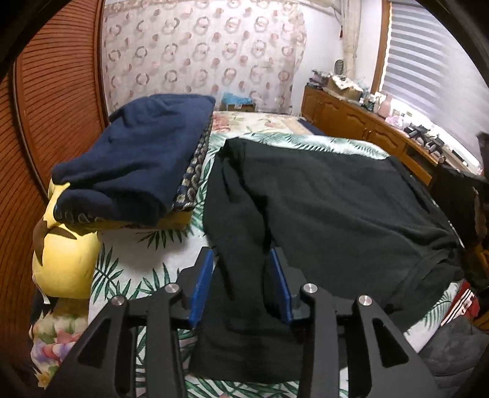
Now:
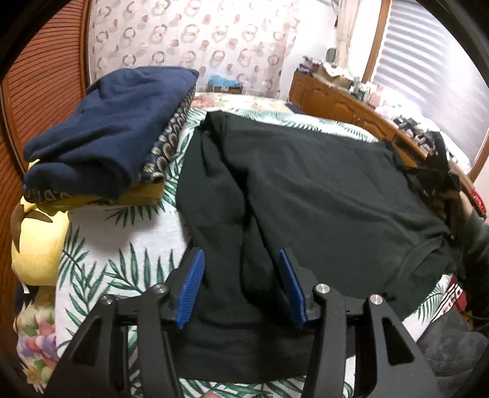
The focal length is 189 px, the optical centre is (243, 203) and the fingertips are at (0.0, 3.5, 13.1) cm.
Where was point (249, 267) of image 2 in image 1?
[267, 281]
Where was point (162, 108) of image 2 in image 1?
[187, 143]
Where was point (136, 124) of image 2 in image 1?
[166, 159]
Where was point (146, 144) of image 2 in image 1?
[177, 177]
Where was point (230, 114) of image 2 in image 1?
[247, 140]
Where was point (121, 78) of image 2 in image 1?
[144, 108]
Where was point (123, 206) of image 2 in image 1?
[154, 230]
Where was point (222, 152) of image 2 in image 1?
[242, 178]
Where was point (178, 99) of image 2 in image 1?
[200, 131]
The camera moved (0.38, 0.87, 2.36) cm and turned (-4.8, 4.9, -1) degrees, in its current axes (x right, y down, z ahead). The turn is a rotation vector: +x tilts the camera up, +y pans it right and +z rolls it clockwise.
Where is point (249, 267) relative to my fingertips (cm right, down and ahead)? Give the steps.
In image 1: (267, 281)
Lens distortion: small
With the camera's turn undone = (267, 281) rotated by (4.8, -4.9, 1) degrees = (249, 263)
Disparity in y = 263 - 267 = -4 px, too small to triangulate
Depth by eye ~ 12.7 cm
Right of the camera ~ 0.5 cm
Down from the camera ~ 4.5 cm
From the fingertips = (right, down, depth) - fingertips = (0.5, 4.5, 12.7) - (0.0, 3.5, 13.1) = (0.5, 1.0, -0.4) cm
Between the fingers? yes
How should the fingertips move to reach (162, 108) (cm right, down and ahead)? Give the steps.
In image 1: (187, 143)
Lens distortion: too large to triangulate
Depth by eye ~ 14.8 cm
Right of the camera ~ -7.5 cm
Down from the camera ~ -8.8 cm
From the fingertips = (right, down, depth) - fingertips = (-7.5, -8.8, 14.8) - (0.0, 3.5, 13.1) = (-7.5, -12.3, 1.7) cm
Between the fingers? no
